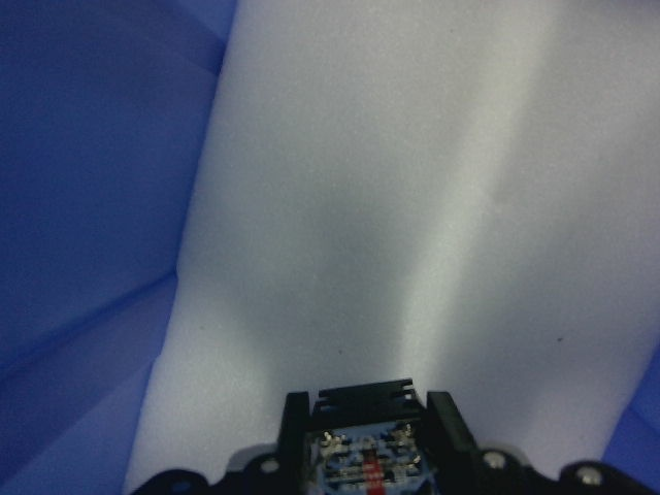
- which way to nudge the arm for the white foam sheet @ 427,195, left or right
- right
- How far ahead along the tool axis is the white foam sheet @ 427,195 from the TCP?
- about 0.7 in
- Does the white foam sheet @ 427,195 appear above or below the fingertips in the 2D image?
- above
